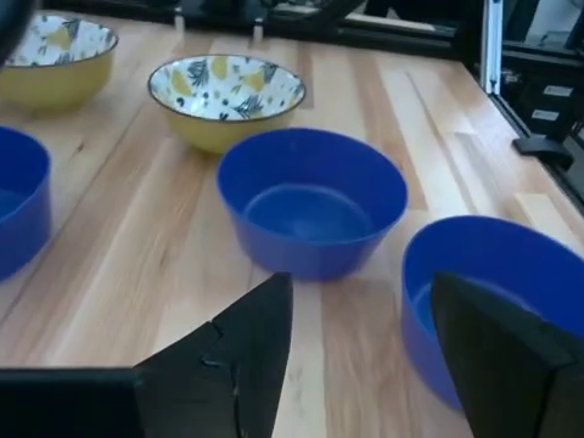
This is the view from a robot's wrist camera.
Work out how far the spot at pixel (114,27) is from the camera's viewpoint. A rough figure will do.
Answer: Approximately 22 inches.
What is the Euclidean distance between the spot at pixel (420,62) and the spot at pixel (114,27)? A rough figure will do.
Answer: Approximately 17 inches.
Quick one: depth of the spot at pixel (235,140)? A rough figure will do.
Answer: Approximately 12 inches.
What distance is the spot at pixel (123,304) from the camera at? A rough figure will do.
Answer: Approximately 9 inches.
Looking at this photo, would you say the spot at pixel (213,175) is nearer to the camera than the spot at pixel (420,62)? Write 1 for yes and 0 for no.
Answer: 1
The spot at pixel (234,104) is less than 20 inches from camera, true? Write 1 for yes and 0 for no.
Answer: 1
